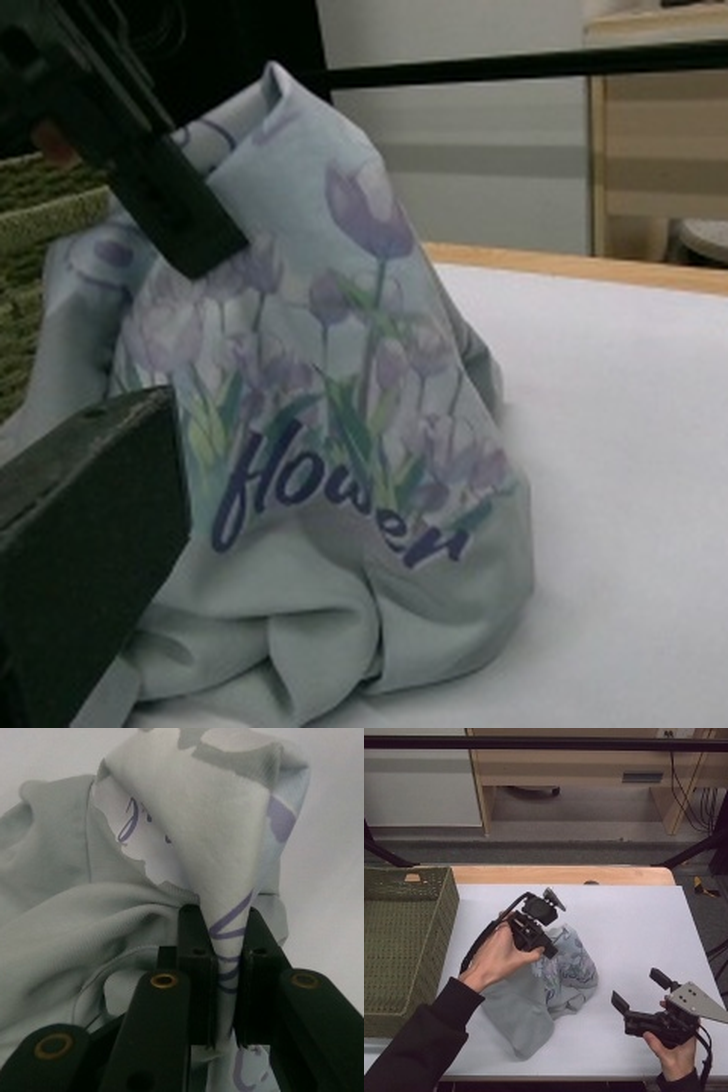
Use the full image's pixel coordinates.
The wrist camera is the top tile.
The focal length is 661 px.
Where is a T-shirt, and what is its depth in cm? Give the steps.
Pixel: (334, 441)
Edges: (110, 220), (440, 682)
Size in the image = √((440 - 110)² + (682 - 220)²) = 568 px
True size ≈ 18.4 cm
Depth = focal length × true size / size in the image = 661 × 18.4 / 568 = 21.4 cm
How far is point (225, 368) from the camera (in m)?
0.199
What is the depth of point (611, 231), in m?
1.660
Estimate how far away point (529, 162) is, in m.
1.608
